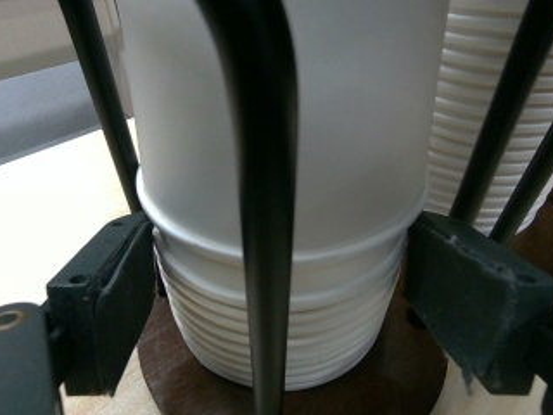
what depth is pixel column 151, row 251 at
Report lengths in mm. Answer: Roughly 88 millimetres.
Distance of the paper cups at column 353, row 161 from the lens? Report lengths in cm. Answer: Approximately 6.1 centimetres.
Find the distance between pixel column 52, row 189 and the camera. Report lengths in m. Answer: About 0.207 metres.
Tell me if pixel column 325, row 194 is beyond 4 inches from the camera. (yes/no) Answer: no
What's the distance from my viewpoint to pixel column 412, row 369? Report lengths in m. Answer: 0.117 metres.
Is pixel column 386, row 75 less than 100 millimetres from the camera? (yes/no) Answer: yes
